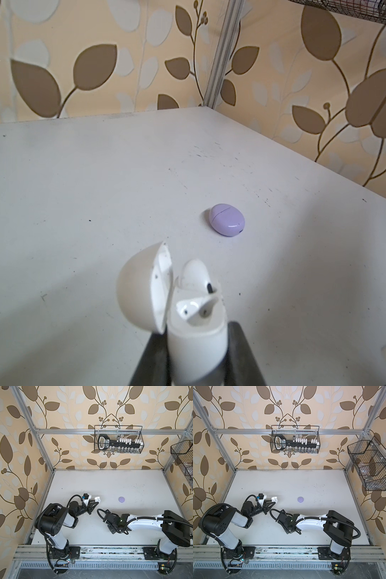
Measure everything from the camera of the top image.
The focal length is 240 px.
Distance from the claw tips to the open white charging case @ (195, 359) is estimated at 22 mm.
